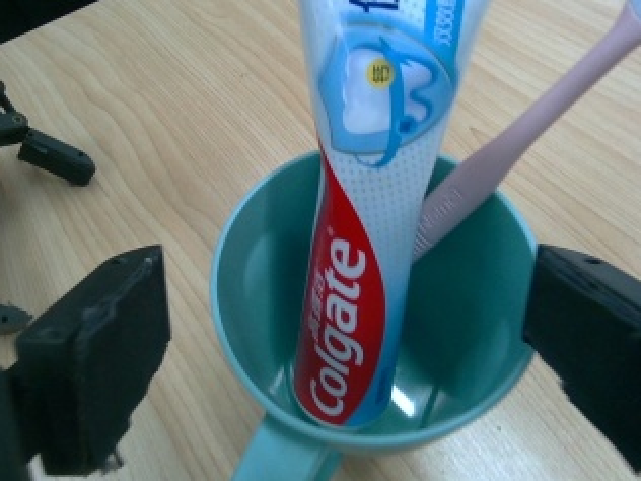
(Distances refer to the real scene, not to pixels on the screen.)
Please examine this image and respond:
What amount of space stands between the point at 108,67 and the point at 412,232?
0.318m

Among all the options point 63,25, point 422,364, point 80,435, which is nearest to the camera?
point 80,435

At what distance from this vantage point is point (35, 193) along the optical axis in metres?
0.273

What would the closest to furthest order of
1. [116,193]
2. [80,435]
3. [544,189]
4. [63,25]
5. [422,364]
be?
[80,435]
[422,364]
[544,189]
[116,193]
[63,25]

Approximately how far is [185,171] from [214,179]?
2.1 cm

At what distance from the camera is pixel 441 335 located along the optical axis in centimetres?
17.8

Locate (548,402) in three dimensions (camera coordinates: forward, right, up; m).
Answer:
(0.190, 0.097, -0.069)

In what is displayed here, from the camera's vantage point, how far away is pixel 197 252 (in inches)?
9.48

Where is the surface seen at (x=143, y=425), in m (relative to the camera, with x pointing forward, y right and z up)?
(0.196, -0.080, -0.083)

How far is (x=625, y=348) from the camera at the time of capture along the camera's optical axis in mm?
66

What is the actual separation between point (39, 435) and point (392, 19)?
9.4 cm

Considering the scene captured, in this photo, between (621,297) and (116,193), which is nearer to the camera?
(621,297)

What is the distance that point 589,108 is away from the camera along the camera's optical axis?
0.905ft

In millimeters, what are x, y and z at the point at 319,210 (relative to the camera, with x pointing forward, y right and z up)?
(113, 0, 8)

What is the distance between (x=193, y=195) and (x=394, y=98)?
0.193 m

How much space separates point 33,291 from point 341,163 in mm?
218

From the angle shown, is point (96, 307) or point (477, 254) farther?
point (477, 254)

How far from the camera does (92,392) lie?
6.4cm

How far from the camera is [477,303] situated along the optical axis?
0.150 meters

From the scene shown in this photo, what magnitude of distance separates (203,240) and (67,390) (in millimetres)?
187

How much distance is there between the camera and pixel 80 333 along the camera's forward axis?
0.206ft

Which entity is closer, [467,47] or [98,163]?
[467,47]

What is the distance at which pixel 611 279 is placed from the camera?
0.075 m
